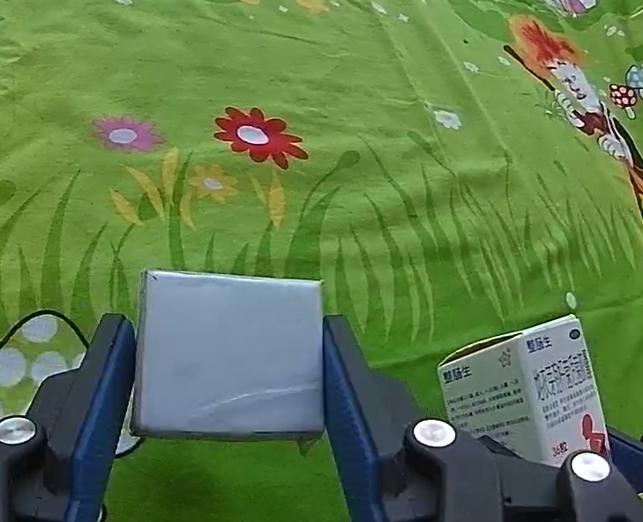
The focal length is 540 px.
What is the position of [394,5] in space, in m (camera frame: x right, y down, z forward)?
(0.056, -0.174, 0.348)

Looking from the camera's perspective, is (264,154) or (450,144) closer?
(264,154)

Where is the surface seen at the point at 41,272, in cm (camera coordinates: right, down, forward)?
(-9.1, 0.6, 16.2)

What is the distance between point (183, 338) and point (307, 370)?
0.027 metres

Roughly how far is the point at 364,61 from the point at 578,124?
0.207 m

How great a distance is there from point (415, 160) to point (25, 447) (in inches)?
9.28

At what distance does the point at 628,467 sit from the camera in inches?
6.43

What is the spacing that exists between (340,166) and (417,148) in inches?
2.23

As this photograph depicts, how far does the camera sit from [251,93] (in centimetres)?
24.3

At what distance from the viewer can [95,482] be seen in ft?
0.263

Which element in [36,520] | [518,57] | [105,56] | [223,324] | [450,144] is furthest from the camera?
[518,57]

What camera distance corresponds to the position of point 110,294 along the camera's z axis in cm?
17.1

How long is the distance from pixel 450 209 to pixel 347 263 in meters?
0.075

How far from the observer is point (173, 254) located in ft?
0.618

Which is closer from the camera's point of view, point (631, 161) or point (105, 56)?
point (105, 56)

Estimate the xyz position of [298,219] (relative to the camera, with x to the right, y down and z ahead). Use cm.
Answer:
(-0.9, -1.7, 22.2)

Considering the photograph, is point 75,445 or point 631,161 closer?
point 75,445

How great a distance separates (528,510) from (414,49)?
0.306 meters

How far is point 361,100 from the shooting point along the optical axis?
0.906ft

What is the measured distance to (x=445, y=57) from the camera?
33.8 centimetres

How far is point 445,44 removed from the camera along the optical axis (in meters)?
0.351

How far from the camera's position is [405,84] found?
30.3 cm

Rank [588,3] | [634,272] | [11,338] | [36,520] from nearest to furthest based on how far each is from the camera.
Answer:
[36,520] → [11,338] → [634,272] → [588,3]
